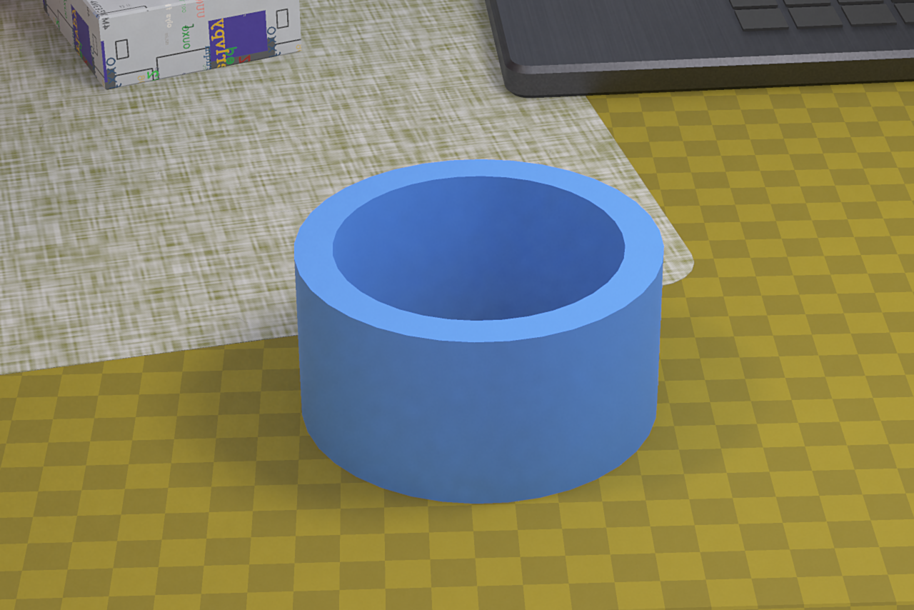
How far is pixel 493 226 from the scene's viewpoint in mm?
643

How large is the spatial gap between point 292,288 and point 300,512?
111mm

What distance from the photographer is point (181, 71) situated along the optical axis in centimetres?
80.2

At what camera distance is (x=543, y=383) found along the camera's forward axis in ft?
1.87

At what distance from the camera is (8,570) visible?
1.852 ft

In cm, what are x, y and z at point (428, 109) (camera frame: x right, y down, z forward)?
(-1.0, -6.6, 77.9)

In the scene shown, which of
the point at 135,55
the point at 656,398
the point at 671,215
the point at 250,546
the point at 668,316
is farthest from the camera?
the point at 135,55

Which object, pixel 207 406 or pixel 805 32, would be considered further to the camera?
pixel 805 32

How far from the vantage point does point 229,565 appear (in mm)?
565

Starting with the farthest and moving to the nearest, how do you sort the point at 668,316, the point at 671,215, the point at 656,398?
1. the point at 671,215
2. the point at 668,316
3. the point at 656,398

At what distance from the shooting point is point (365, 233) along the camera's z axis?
0.63 m

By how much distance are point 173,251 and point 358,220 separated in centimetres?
9.6

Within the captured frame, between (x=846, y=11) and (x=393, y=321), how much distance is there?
306mm

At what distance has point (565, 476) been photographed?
0.59 meters

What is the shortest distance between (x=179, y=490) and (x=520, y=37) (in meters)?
0.27

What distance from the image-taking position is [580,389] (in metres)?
0.58

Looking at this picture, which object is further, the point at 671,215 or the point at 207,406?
the point at 671,215

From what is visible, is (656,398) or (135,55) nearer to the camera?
(656,398)

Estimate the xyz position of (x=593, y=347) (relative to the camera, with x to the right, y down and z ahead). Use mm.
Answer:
(34, 10, 573)

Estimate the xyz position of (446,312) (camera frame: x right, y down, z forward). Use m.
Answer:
(-0.003, 0.002, 0.656)

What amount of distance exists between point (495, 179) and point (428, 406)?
88mm

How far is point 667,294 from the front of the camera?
67.4cm

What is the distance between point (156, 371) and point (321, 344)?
0.238ft
